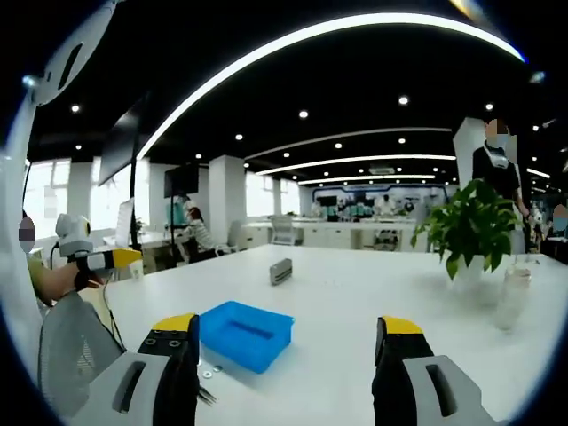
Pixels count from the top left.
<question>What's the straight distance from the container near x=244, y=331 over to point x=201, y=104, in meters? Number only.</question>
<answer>3.175</answer>
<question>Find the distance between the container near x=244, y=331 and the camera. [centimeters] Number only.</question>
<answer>34.5</answer>
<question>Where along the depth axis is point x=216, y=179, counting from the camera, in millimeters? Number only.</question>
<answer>4203</answer>
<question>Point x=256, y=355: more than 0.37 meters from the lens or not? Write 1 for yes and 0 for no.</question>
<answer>0</answer>
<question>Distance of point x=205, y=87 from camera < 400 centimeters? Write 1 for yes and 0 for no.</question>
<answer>1</answer>
